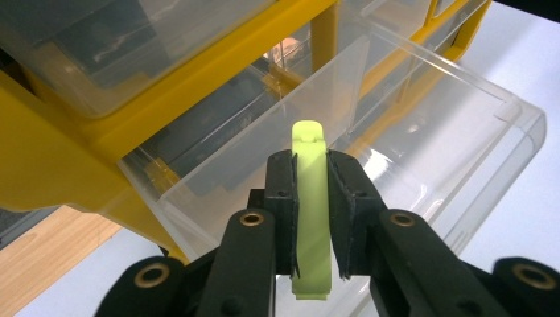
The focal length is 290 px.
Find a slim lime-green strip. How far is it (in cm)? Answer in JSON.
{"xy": [312, 284], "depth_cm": 8.1}
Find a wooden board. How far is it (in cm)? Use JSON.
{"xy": [48, 251], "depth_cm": 32.5}
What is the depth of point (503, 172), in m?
0.291
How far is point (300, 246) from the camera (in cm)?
8.5
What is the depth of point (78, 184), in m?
0.086
